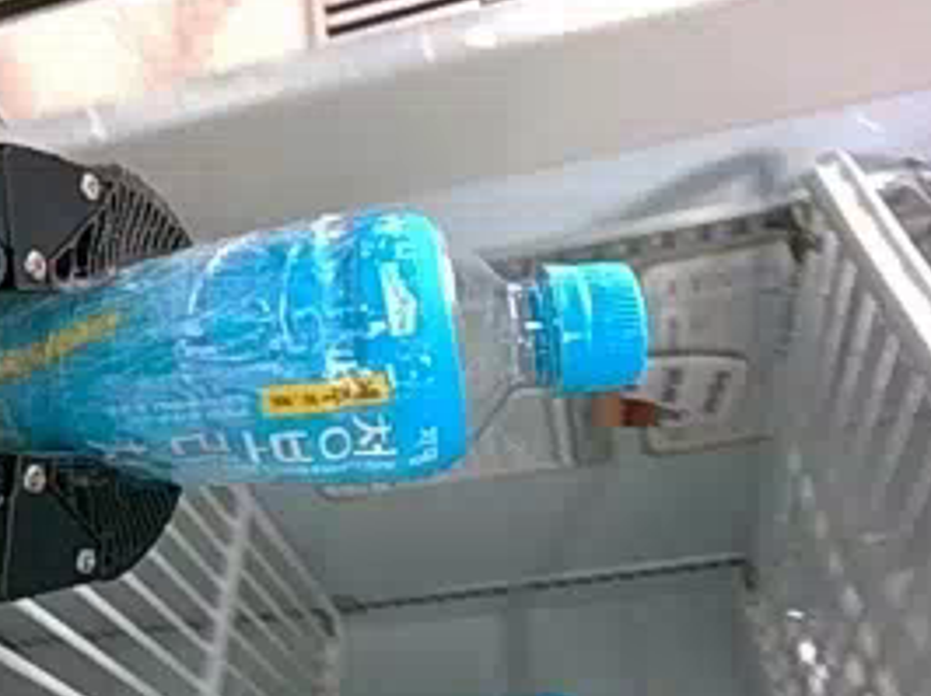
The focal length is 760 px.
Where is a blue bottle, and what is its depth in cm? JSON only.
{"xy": [313, 351], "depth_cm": 11.1}
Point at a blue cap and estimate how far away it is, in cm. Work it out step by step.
Pixel: (593, 316)
Edges: (555, 330), (646, 323)
Size in pixels = sqrt((646 - 555)^2 + (330 - 323)^2) = 91 px
Real size: about 1.5 cm
Depth = focal length * real size / size in pixels = 760 * 1.5 / 91 = 12.5 cm
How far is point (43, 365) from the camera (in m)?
0.132
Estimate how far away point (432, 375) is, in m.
0.110
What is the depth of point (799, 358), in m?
0.322
